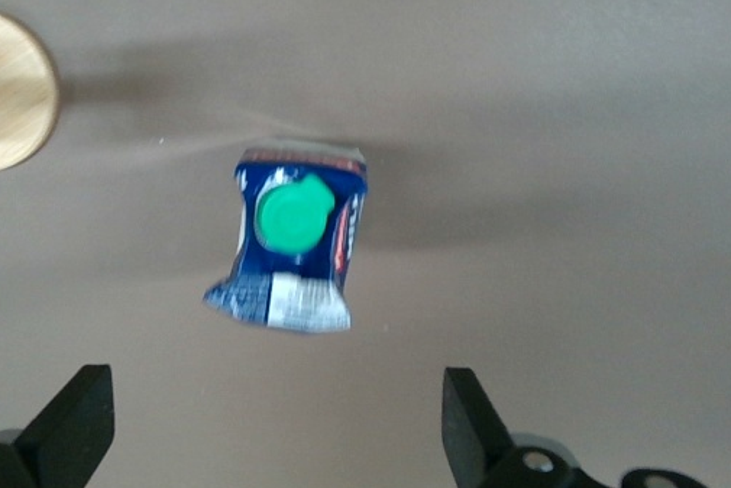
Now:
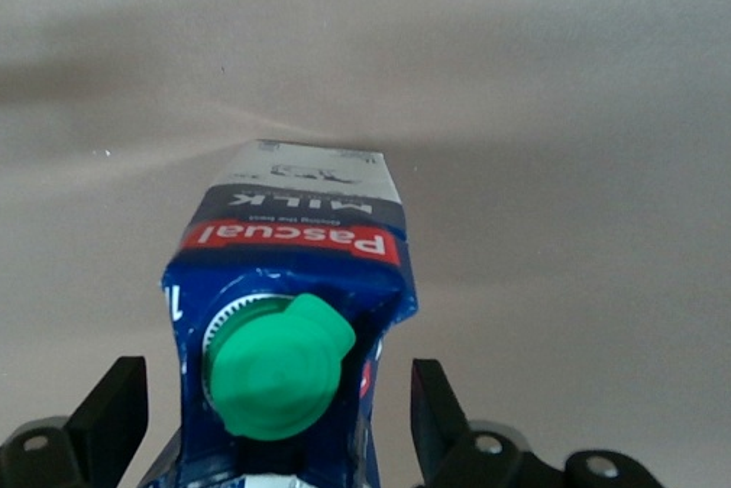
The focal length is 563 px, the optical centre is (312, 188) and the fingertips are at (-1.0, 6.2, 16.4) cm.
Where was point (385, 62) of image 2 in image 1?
[363, 85]
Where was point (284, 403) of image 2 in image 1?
[297, 231]
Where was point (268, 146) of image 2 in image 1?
[279, 139]
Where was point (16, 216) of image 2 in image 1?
[89, 184]
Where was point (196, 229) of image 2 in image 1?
[249, 154]
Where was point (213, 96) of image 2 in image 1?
[240, 103]
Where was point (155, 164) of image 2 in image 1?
[195, 150]
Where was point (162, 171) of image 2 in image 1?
[200, 156]
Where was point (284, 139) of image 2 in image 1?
[289, 136]
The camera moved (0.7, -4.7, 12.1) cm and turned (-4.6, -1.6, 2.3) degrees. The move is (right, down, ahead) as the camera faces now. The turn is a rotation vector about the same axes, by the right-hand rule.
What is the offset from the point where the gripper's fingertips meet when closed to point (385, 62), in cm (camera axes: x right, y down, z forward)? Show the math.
Same point in image 1: (363, 85)
Lens distortion: small
Corrected for the turn = (363, 85) rotated by (4.6, 1.6, -2.3) degrees = (375, 35)
Shift in y = 35 - 62 = -27 px
Pixels from centre = 35 - 188 = -153 px
Depth = (focal length * move down - pixels from centre * move ahead) / shift = (563 * (-4.7) - (-153) * 12.1) / (-27) = (-2646.1 - (-1851.3)) / (-27) = -794.8 / (-27) = 29.4 cm
Right of the camera = (x - centre x) * depth / focal length = (385 - 312) * 29.4 / 563 = 3.8 cm
Down from the camera = (y - centre y) * depth / focal length = (62 - 188) * 29.4 / 563 = -6.6 cm
Offset = (right, down, depth) - fingertips = (3.8, -6.6, 29.4) - (-1.0, 6.2, 16.4) = (4.8, -12.8, 13.0) cm
Between the fingers? no
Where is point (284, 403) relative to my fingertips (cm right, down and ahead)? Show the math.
Same point in image 1: (297, 231)
Lens distortion: small
Corrected for the turn = (297, 231) rotated by (4.6, 1.6, -2.3) degrees = (314, 186)
Shift in y = 186 - 403 = -217 px
Pixels from centre = 186 - 188 = -2 px
Depth = (focal length * move down - pixels from centre * move ahead) / shift = (563 * (-4.7) - (-2) * 12.1) / (-217) = (-2646.1 - (-24.2)) / (-217) = -2621.9 / (-217) = 12.1 cm
Right of the camera = (x - centre x) * depth / focal length = (284 - 312) * 12.1 / 563 = -0.6 cm
Down from the camera = (y - centre y) * depth / focal length = (403 - 188) * 12.1 / 563 = 4.6 cm
Offset = (right, down, depth) - fingertips = (-0.6, 4.6, 12.1) - (-1.0, 6.2, 16.4) = (0.4, -1.6, -4.3) cm
Between the fingers? no
